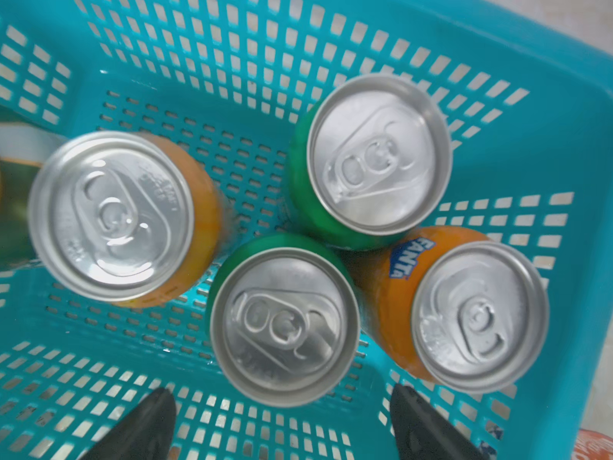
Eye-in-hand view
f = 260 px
**If a spotlight crossed the photo starting at the left edge, would it light the basket at pixel column 40, row 363 before or after lighting the centre?**
Before

**Assuming grippers parked at each side edge of the image and the closer one picks things up, will the right gripper pick up the basket at pixel column 40, row 363?**
No

